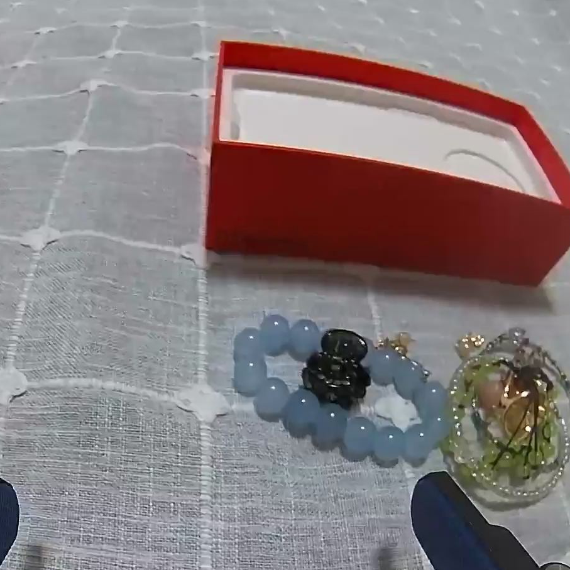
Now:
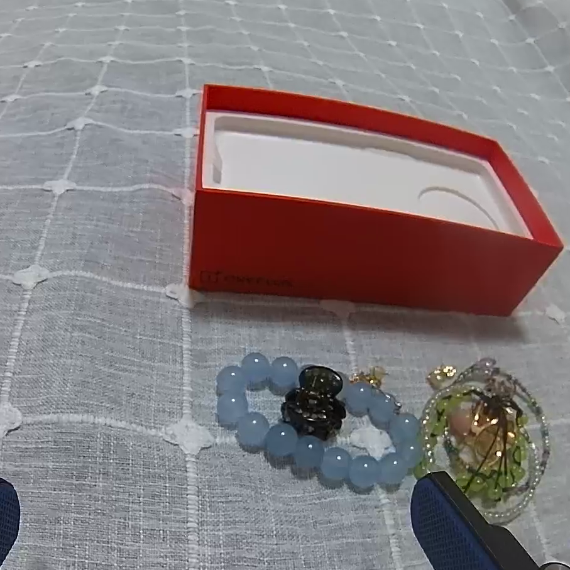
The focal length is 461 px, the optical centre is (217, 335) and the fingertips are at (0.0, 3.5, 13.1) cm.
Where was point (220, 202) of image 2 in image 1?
[238, 156]
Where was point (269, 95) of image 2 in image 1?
[289, 52]
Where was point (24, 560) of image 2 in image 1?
[26, 534]
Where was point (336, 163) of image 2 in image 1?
[359, 121]
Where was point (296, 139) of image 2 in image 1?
[317, 97]
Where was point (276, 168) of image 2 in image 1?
[296, 125]
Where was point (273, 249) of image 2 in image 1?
[294, 207]
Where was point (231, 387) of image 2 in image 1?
[249, 351]
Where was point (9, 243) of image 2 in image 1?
[18, 204]
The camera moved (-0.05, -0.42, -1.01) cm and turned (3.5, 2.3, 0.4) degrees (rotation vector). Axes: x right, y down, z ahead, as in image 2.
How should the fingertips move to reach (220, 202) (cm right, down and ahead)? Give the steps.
Same point in image 1: (238, 156)
Lens distortion: too large to triangulate
Depth by eye ≈ 16.9 cm
Right of the camera = (x − centre x) × depth ÷ focal length = (220 − 217) × 16.9 ÷ 461 = 0.1 cm
Down from the camera = (y − centre y) × depth ÷ focal length = (202 − 335) × 16.9 ÷ 461 = -4.9 cm
From the fingertips = (right, down, depth) − fingertips = (0.1, -4.9, 16.9) − (0.0, 3.5, 13.1) = (0.1, -8.4, 3.8) cm
Between the fingers? no
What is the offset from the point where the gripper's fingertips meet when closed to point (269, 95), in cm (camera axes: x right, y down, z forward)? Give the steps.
Same point in image 1: (289, 52)
Lens distortion: too large to triangulate
Depth by eye ≈ 21.8 cm
Right of the camera ≈ 2.8 cm
Down from the camera ≈ -12.7 cm
From the fingertips = (right, down, depth) − fingertips = (2.8, -12.7, 21.8) − (0.0, 3.5, 13.1) = (2.8, -16.2, 8.7) cm
Between the fingers? no
